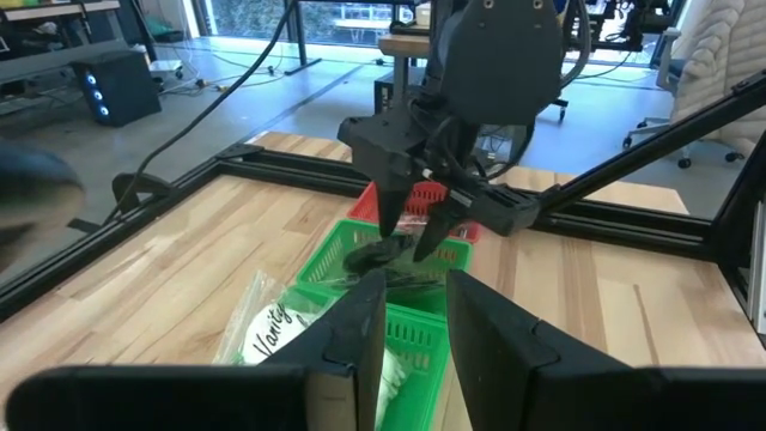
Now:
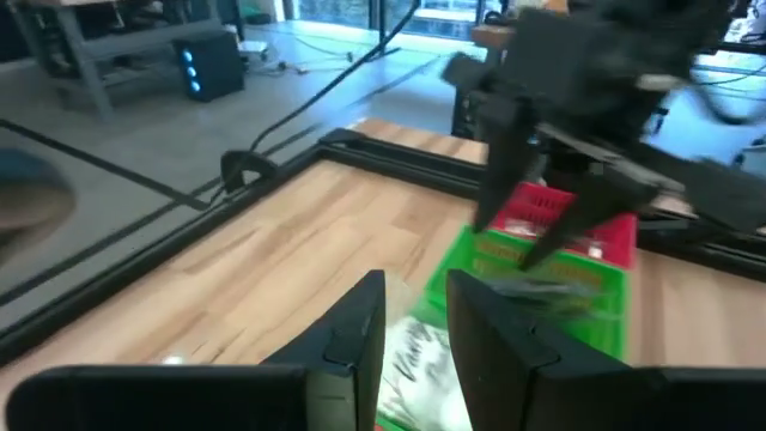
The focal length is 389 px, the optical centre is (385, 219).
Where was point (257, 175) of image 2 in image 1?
[150, 194]
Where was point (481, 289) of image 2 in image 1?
on the gripper
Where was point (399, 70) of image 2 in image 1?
[322, 80]
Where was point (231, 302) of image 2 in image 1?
[121, 318]
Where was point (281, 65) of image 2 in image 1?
[199, 83]
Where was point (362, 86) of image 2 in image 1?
[284, 99]
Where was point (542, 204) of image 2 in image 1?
[420, 195]
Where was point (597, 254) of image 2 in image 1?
[464, 234]
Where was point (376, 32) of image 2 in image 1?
[295, 45]
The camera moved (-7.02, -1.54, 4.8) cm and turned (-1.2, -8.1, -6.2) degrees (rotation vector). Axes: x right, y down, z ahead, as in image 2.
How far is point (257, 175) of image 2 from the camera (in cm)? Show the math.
Same point in image 1: (150, 194)
Lens distortion: small
With the camera's turn undone = (150, 194) rotated by (1.2, 8.1, 6.2) degrees = (223, 167)
Shift in x = 223 − 257 = -34 px
Pixels from centre = 223 − 385 = -162 px
Depth = (focal length × move right − pixels from centre × move ahead) ÷ shift = (389 × (-7.02) − (-162) × 4.8) ÷ (-34) = (-2730.78 − (-777.6)) ÷ (-34) = -1953.18 ÷ (-34) = 57.4 cm
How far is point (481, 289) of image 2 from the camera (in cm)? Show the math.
Same point in image 1: it moves with the camera, so can't triangulate
Depth ≈ 9.0 cm
